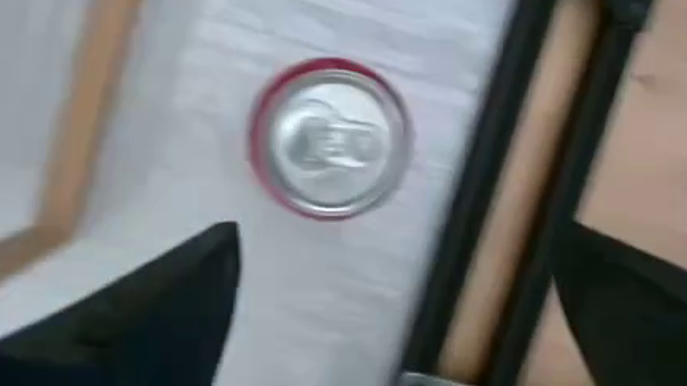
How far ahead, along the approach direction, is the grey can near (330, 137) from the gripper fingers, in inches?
8.1 inches.
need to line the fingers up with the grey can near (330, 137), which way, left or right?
Left.
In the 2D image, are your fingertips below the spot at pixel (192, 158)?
Yes.
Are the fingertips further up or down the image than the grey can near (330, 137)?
Down.
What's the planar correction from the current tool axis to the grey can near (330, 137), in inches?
Left 0.9 inches, down 1.5 inches.
